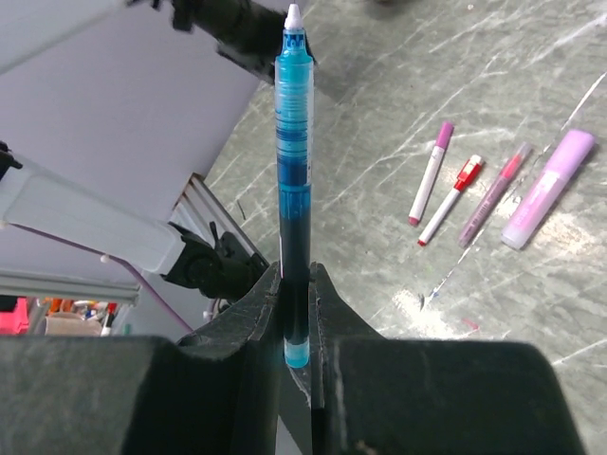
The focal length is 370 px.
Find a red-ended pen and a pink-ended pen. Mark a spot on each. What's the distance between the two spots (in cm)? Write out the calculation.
Red-ended pen: pixel (470, 170), depth: about 39.1 cm
Pink-ended pen: pixel (441, 144), depth: about 42.3 cm
Difference in the image plane: about 3.9 cm
Depth difference = 42.3 - 39.1 = 3.2 cm
Distance = sqrt(difference in the image plane^2 + depth difference^2) = sqrt(3.9^2 + 3.2^2) = 5.0 cm
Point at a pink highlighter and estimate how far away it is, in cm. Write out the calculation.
Pixel: (576, 144)
Opposite edges: (507, 245), (585, 132)
Apparent size = sqrt((585 - 507)^2 + (245 - 132)^2) = 137 px
Real size: about 11.9 cm
Depth = focal length * real size / apparent size = 370 * 11.9 / 137 = 32.1 cm
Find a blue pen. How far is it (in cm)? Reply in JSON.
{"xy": [294, 62], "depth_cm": 8.7}
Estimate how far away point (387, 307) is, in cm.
42.6
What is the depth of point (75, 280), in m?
0.73
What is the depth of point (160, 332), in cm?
71.7
